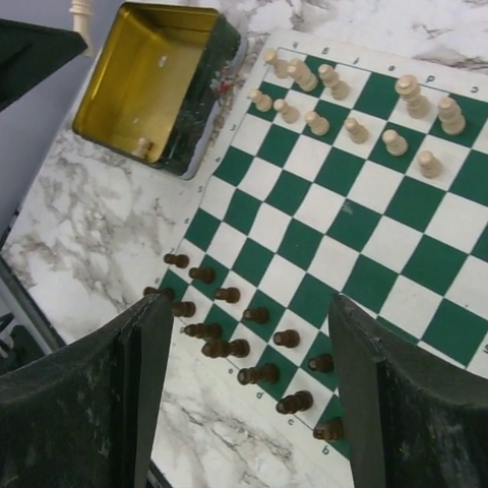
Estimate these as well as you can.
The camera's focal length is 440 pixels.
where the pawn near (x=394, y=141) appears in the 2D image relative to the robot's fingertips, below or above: above
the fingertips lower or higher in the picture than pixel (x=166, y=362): higher
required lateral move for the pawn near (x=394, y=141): right
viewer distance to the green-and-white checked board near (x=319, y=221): 39 cm
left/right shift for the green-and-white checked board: 6 cm right
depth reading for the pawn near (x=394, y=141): 35 cm
